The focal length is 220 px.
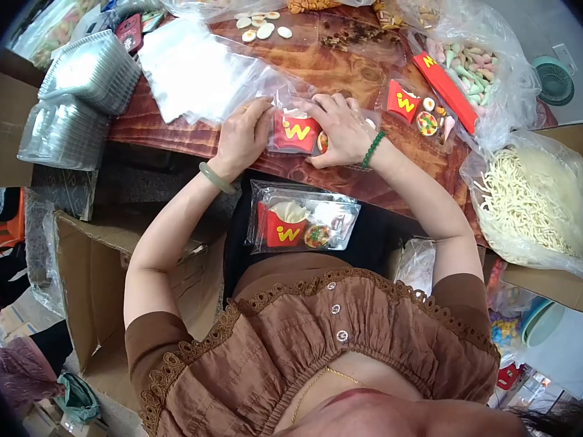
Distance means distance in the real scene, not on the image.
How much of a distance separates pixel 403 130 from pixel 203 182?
15.47 inches

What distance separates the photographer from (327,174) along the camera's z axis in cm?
39.3

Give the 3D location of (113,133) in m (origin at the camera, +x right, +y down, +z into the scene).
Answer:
(-0.394, -0.189, 0.349)

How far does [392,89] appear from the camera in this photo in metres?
0.36

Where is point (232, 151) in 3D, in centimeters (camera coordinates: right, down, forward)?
(-8.2, -9.3, 29.2)

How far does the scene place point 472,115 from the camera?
0.37m

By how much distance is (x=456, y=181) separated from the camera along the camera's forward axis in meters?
0.42

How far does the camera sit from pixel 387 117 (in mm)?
390

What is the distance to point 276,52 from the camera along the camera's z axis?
36.2 cm

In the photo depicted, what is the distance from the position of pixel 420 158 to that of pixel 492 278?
3.796ft

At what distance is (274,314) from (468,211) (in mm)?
515

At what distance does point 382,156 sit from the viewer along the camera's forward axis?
299 millimetres

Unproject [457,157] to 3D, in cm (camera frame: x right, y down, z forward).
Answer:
(39.4, -15.0, 41.2)

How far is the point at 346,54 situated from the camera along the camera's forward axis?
371 mm

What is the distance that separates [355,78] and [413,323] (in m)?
0.44

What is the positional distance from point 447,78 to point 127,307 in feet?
2.49

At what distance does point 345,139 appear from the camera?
1.030 feet
